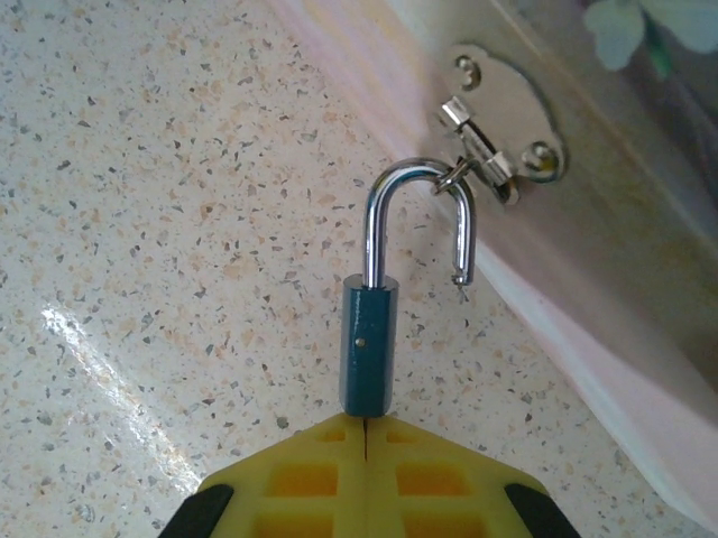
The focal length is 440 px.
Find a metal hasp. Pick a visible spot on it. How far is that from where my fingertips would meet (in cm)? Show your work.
Where the fingertips would meet: at (367, 436), depth ≈ 9.3 cm
Metal hasp: at (495, 126), depth ≈ 6.2 cm
Forward = object depth - fingertip depth = 6.2 - 9.3 = -3.1 cm
Right of the fingertips ≈ 1.8 cm
Down from the fingertips ≈ -5.6 cm
Total distance = √(forward² + right² + down²) = √((-3.1)² + 1.8² + (-5.6)²) = 6.6 cm
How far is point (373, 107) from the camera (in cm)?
11.6
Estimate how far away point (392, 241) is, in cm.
13.5
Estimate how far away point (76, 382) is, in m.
0.130
